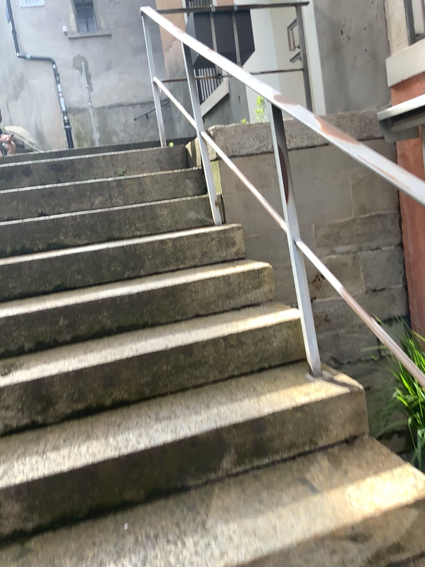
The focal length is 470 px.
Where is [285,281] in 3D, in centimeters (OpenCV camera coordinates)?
(41, 2, 262)

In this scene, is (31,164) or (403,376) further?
(31,164)

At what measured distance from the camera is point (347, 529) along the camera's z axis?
1143 millimetres

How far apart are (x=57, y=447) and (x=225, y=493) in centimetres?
51

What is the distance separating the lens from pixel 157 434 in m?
1.37

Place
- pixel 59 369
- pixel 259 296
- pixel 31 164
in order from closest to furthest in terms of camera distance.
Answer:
pixel 59 369 → pixel 259 296 → pixel 31 164

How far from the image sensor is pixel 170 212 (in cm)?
257

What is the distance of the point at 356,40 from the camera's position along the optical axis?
2.91 meters

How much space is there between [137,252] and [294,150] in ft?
3.65

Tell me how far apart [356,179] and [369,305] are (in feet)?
2.56

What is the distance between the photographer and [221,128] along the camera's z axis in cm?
256

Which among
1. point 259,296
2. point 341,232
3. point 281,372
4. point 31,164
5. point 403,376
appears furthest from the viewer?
point 31,164

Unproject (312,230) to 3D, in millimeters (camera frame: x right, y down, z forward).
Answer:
(584, -272, 2729)

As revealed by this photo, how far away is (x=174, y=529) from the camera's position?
1201mm

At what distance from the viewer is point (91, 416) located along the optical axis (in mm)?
1526

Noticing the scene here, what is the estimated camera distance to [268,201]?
261cm

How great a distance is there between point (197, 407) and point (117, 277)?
85 centimetres

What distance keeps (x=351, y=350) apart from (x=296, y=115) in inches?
71.4

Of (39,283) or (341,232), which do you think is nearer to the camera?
(39,283)

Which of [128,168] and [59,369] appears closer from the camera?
[59,369]

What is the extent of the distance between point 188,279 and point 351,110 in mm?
1781

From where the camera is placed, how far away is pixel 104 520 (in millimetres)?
1261

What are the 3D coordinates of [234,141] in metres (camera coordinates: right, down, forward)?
(0.13, -0.74, 2.57)
